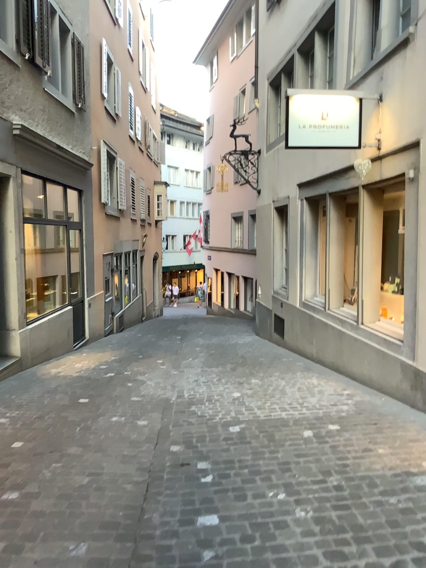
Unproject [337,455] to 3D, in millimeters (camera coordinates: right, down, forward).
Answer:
(883, 1250, 3316)

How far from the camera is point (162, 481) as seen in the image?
9.75 ft

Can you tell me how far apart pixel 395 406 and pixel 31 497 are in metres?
3.31

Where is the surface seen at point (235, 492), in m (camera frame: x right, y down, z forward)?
(0.14, 1.28, 2.80)

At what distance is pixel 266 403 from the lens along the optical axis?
15.4ft

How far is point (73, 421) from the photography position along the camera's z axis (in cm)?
409

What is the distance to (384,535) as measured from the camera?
2.29m

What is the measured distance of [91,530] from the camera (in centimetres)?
238

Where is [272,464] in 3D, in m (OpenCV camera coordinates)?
(0.41, 1.27, 3.20)

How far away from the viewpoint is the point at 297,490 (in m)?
2.80

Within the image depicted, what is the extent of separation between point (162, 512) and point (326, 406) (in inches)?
94.8

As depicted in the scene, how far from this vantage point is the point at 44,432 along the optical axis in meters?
3.79

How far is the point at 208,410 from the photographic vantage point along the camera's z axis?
4.50 metres

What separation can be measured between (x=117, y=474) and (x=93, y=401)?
1802 millimetres

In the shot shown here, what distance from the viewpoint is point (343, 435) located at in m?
3.72
